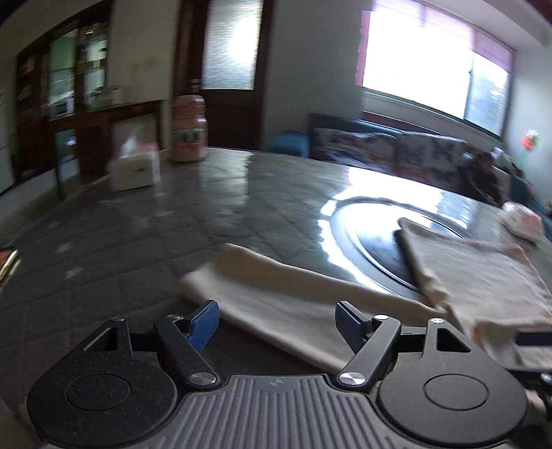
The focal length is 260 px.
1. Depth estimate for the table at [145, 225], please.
29.7 centimetres
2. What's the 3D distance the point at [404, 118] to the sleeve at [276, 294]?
276.8 centimetres
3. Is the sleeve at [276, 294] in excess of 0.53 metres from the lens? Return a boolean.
False
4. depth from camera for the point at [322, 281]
22.2 centimetres
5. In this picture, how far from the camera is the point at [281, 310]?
20.1 centimetres
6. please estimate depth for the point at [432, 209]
45.5 centimetres
